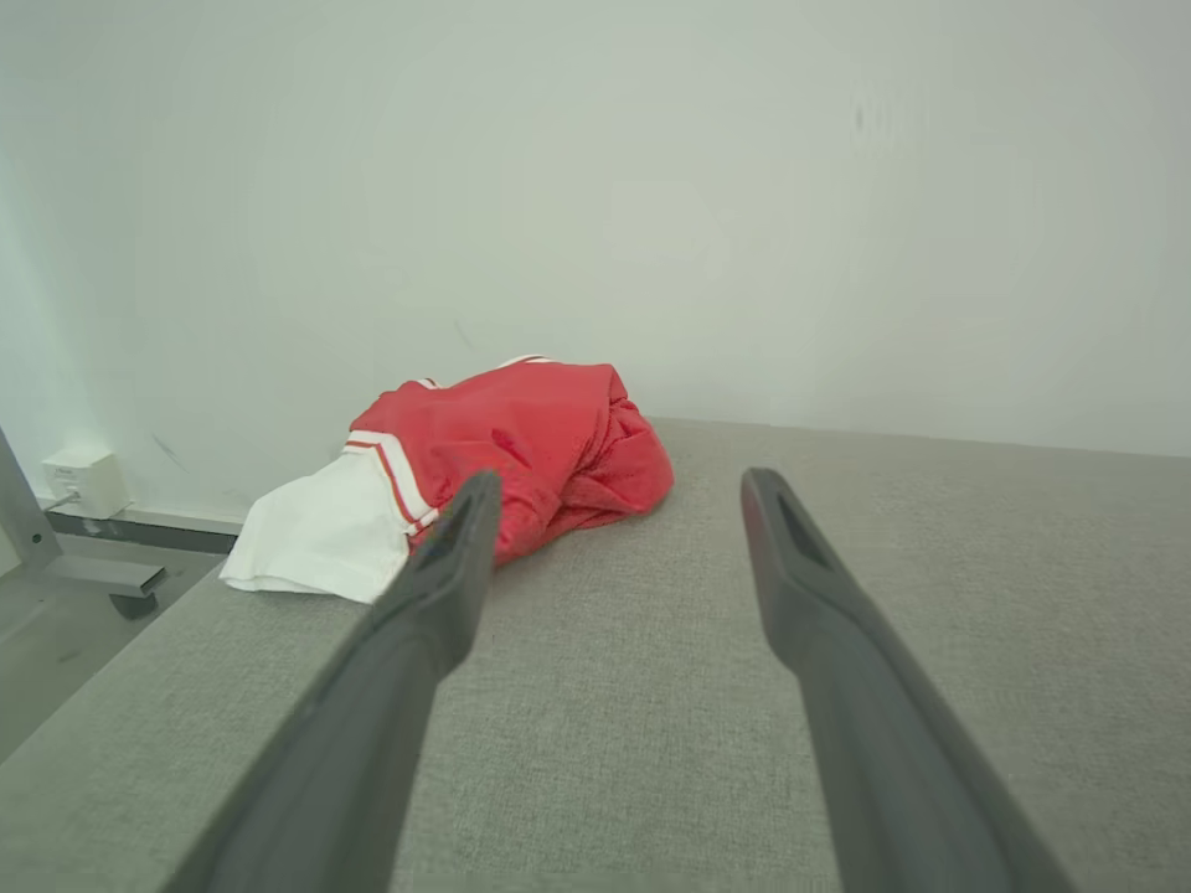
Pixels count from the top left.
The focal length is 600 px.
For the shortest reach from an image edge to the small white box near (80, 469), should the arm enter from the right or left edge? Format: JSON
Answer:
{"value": "left"}
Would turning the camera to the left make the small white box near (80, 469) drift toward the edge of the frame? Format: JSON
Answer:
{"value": "no"}
